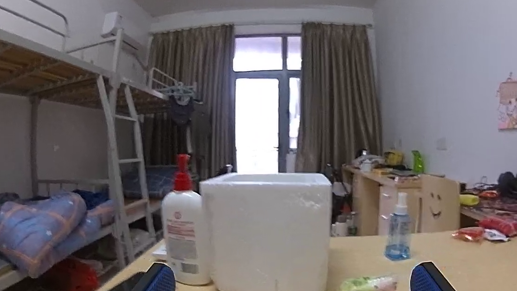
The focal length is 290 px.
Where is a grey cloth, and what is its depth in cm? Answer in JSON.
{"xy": [340, 108], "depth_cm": 368.1}
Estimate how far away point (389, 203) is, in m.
1.889
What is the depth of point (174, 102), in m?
2.721
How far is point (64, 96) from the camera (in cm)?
183.9
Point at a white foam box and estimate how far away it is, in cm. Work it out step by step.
Position in the image: (267, 223)
Endpoints: (210, 235), (328, 235)
Apparent span = 328 - 210 = 118 px
Physical span ≈ 15.7 cm
Depth = focal length × physical span / apparent span = 290 × 15.7 / 118 = 38.6 cm
